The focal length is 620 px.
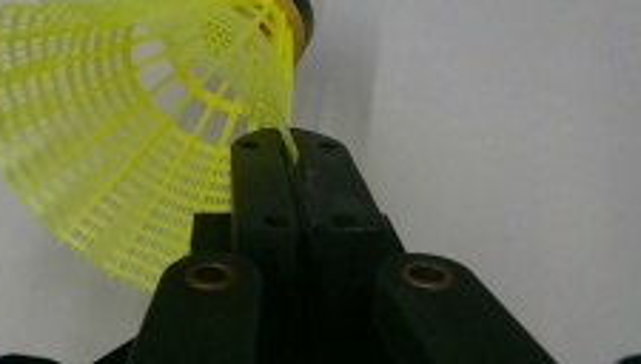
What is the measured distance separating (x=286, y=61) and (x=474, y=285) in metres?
0.065

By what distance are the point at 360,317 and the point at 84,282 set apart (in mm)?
95

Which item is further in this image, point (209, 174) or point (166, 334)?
point (209, 174)

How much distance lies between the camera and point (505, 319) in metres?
0.069

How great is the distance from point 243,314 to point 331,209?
2.3cm

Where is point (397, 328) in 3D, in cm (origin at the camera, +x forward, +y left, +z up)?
(6.9, -0.8, -1.6)

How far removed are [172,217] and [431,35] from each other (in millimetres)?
88

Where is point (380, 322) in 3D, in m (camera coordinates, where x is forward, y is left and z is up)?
(0.074, -0.007, -0.017)

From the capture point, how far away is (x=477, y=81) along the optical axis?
0.546ft

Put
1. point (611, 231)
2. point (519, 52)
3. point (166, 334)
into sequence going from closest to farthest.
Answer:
point (166, 334) → point (611, 231) → point (519, 52)

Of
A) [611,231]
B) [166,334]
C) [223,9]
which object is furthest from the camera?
[611,231]

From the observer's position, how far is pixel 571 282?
0.141 metres

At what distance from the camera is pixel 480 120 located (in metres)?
0.161

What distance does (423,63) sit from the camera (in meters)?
0.171

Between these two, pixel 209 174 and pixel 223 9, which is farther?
pixel 209 174

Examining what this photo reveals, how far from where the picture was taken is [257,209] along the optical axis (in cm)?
8.6

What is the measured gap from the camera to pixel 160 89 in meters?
0.153

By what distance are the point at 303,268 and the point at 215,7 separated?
0.207 feet

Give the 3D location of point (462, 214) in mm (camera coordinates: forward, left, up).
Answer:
(150, -33, -8)

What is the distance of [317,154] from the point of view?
103 millimetres

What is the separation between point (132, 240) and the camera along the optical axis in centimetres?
13.1

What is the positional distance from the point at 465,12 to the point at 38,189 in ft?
0.403

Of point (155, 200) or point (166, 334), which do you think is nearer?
point (166, 334)
